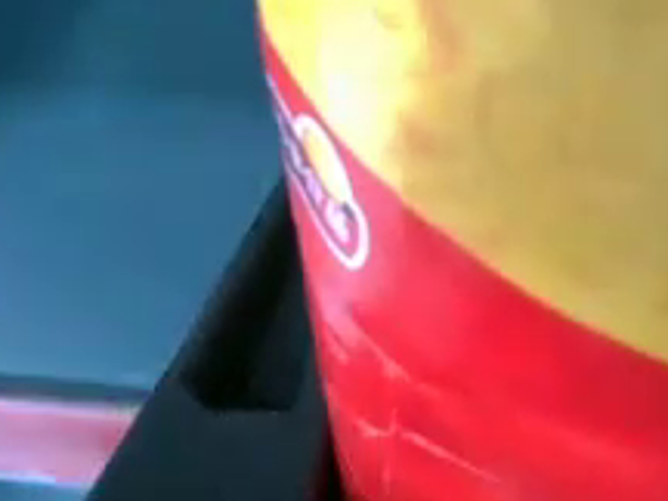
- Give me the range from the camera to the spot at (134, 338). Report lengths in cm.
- 41.2 cm
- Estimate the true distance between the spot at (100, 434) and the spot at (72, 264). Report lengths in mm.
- 72 mm
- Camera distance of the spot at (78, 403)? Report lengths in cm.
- 40.6 cm
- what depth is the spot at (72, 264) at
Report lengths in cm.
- 43.3 cm
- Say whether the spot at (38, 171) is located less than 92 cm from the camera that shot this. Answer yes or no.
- yes
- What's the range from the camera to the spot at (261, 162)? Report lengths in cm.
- 43.5 cm
